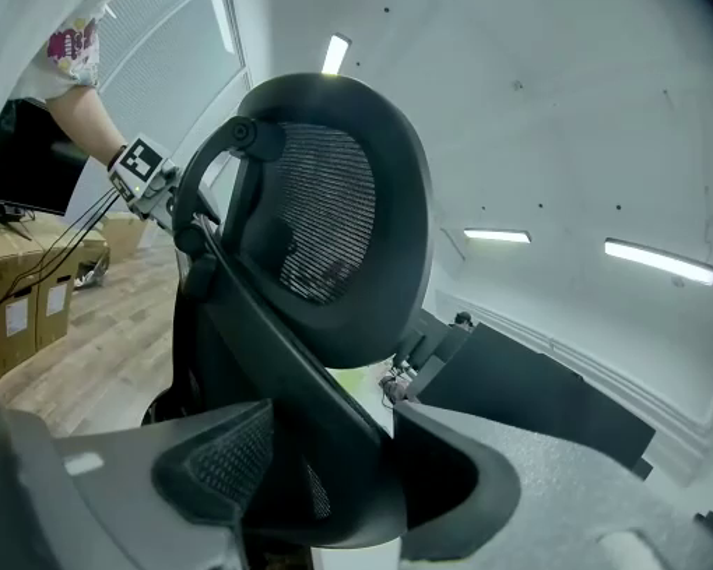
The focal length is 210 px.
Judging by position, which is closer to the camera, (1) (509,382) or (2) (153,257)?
(1) (509,382)

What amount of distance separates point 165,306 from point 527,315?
4302 mm

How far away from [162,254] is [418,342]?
3.02 metres

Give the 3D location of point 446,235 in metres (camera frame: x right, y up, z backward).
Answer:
(1.852, 1.024, -4.203)

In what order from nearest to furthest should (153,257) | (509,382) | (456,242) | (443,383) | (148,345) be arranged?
(509,382)
(443,383)
(148,345)
(153,257)
(456,242)

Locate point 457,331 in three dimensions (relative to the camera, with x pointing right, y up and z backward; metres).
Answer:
(0.575, -0.256, -1.130)

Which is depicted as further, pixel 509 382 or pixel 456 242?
pixel 456 242

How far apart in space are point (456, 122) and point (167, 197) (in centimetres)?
290.1

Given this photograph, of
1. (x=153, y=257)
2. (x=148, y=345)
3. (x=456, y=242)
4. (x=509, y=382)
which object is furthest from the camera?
(x=456, y=242)

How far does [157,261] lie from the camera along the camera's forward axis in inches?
71.11

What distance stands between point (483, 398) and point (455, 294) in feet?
12.85

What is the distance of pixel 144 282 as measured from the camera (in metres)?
1.38

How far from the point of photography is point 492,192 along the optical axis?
8.614ft

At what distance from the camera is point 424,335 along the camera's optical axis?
1286mm

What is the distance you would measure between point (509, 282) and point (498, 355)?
3383 mm

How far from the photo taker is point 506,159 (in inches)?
80.03

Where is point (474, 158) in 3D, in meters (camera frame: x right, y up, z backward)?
(1.521, 1.610, -2.357)

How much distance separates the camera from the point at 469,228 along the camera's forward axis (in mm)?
2952

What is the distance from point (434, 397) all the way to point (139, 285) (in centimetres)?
227.4

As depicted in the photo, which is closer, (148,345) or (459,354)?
(459,354)

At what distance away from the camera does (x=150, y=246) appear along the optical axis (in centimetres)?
194.4

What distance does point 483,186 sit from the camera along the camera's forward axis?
8.750ft

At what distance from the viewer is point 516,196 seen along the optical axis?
236.6 cm
